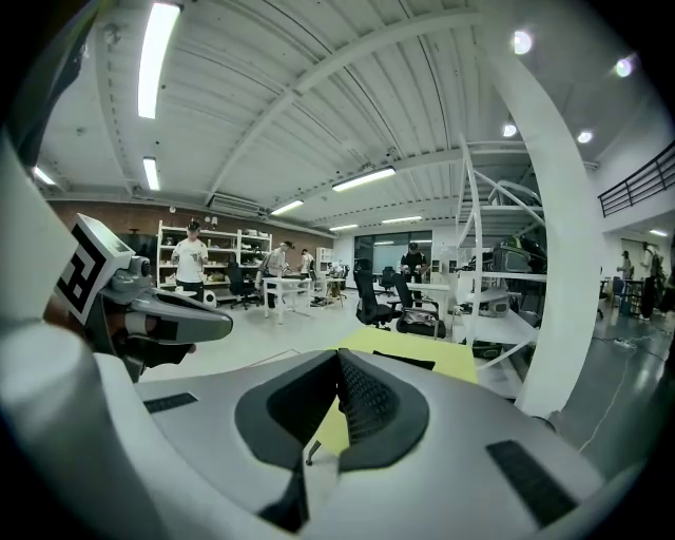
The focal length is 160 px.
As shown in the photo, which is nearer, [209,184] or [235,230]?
[209,184]

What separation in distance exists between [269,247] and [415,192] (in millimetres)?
4376

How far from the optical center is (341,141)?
6.600 feet

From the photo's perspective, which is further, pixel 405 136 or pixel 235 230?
pixel 235 230

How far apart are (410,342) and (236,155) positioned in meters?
3.044

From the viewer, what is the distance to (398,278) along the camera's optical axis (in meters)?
1.688

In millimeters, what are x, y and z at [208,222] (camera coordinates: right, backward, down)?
(-3336, -3326, -1267)

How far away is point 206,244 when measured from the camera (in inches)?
138.29

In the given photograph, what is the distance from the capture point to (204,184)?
107.33 inches

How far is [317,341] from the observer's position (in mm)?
2120

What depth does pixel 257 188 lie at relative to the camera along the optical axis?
3.318 metres

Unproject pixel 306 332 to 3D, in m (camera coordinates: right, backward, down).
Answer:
(-0.509, -2.396, 0.966)

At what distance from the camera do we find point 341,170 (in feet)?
9.179

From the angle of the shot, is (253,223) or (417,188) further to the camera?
(253,223)

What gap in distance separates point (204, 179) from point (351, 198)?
11.872ft

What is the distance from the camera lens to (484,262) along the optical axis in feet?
4.822

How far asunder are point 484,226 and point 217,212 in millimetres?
5638
